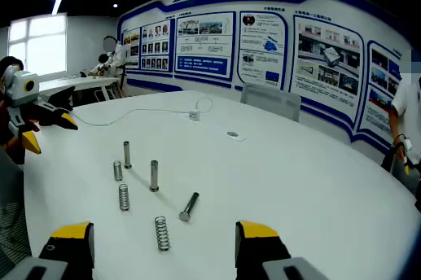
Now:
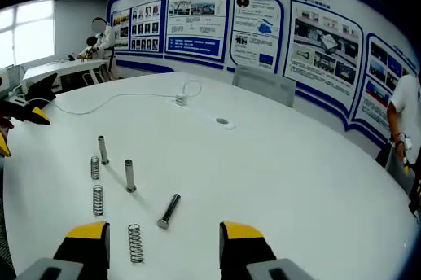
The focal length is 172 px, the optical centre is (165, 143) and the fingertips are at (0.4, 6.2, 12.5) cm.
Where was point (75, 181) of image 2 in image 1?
[98, 183]
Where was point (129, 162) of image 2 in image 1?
[154, 162]
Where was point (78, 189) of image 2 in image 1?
[101, 189]
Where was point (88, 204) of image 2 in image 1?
[114, 201]
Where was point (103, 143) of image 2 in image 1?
[127, 148]
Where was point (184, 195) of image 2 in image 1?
[202, 194]
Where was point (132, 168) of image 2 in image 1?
[157, 169]
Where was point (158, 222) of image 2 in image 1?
[180, 215]
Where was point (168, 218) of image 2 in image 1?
[189, 212]
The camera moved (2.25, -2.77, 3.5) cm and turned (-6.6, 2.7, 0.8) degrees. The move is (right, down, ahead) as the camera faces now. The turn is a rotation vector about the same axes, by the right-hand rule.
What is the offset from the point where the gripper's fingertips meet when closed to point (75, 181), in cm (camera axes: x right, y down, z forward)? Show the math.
Same point in image 1: (98, 183)
Lens distortion: too large to triangulate
Depth ≈ 27.1 cm
Right of the camera ≈ -16.0 cm
Down from the camera ≈ 6.8 cm
Offset = (right, down, depth) - fingertips = (-16.0, 6.8, 27.1) - (0.4, 6.2, 12.5) = (-16.4, 0.6, 14.6) cm
Between the fingers? no
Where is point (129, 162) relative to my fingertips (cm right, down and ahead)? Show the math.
Same point in image 1: (154, 162)
Lens distortion: small
Corrected for the turn = (154, 162) rotated by (6.6, -2.7, -0.8) degrees = (146, 142)
Disparity in y = 142 - 162 = -20 px
Pixels from centre = 142 - 143 = -1 px
Depth = (focal length · move down - pixels from centre · move ahead) / disparity = (172 · (-2.77) - (-1) · 3.5) / (-20) = (-476.44 - (-3.5)) / (-20) = -472.94 / (-20) = 23.6 cm
Right of the camera ≈ -5.1 cm
Down from the camera ≈ 2.6 cm
Offset = (right, down, depth) - fingertips = (-5.1, 2.6, 23.6) - (0.4, 6.2, 12.5) = (-5.5, -3.6, 11.1) cm
Between the fingers? no
